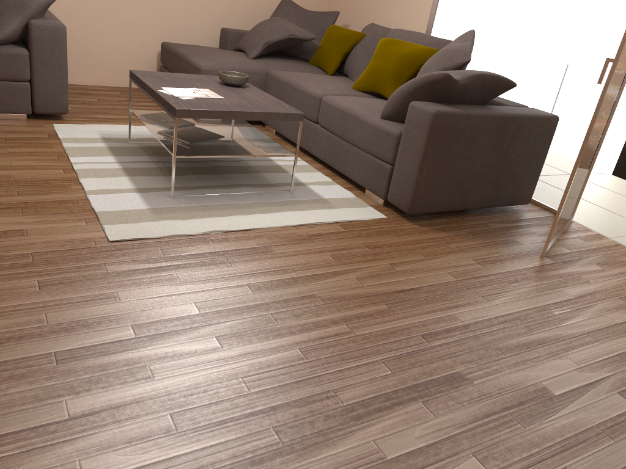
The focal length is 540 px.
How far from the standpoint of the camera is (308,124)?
14.9 feet

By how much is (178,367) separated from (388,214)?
2108 millimetres

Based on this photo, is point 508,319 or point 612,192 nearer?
point 508,319

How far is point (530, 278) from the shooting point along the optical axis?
313cm

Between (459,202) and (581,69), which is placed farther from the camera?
(581,69)

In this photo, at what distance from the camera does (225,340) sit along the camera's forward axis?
2.14 m

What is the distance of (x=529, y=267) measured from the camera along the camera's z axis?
326cm

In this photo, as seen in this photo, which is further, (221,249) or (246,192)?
(246,192)

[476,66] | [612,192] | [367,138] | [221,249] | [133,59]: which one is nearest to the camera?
[221,249]

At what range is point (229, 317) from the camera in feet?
7.52

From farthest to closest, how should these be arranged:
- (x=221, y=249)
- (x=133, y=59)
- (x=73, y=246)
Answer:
(x=133, y=59) → (x=221, y=249) → (x=73, y=246)

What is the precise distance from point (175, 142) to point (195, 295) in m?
1.18

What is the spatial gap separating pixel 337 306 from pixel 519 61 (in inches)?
121

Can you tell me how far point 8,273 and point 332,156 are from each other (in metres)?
2.56

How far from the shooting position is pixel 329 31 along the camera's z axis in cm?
559

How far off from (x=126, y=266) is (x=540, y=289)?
219 centimetres

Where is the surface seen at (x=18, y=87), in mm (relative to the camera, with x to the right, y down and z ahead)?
(-2262, -1132, 4158)

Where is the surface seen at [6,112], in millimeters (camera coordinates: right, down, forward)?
(-2371, -948, 4193)

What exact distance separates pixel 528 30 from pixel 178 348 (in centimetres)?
385

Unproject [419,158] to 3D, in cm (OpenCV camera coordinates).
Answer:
(68, -48, 344)

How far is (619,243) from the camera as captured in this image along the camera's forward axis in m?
3.91

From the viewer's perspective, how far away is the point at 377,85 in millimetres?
4538

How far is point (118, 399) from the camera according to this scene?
5.81 feet
